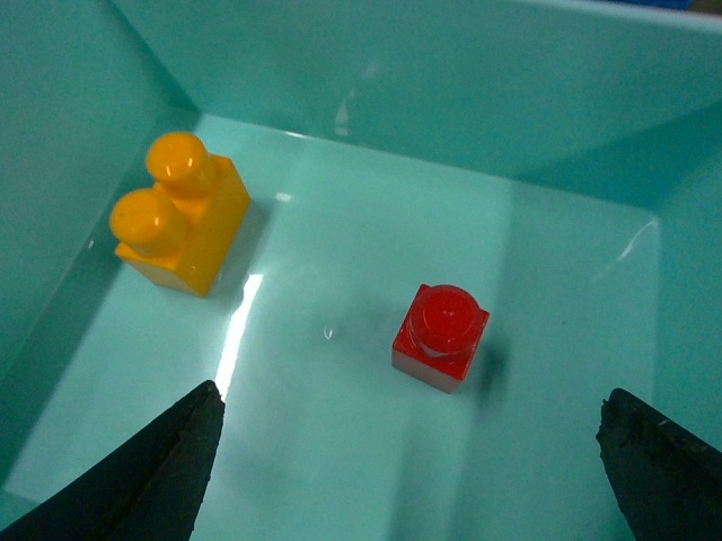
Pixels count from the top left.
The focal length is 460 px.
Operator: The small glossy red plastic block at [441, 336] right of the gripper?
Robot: Yes
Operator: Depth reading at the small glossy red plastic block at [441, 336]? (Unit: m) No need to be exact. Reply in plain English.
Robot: The camera sees the small glossy red plastic block at [441, 336] at a depth of 0.16 metres.
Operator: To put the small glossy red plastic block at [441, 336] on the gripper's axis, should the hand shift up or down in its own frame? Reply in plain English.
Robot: For pointing at the small glossy red plastic block at [441, 336], the required vertical shift in the gripper's own frame is down.
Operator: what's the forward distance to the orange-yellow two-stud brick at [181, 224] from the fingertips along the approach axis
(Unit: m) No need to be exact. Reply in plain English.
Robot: Projected onto the approach axis, the distance from the fingertips to the orange-yellow two-stud brick at [181, 224] comes to 0.10 metres.
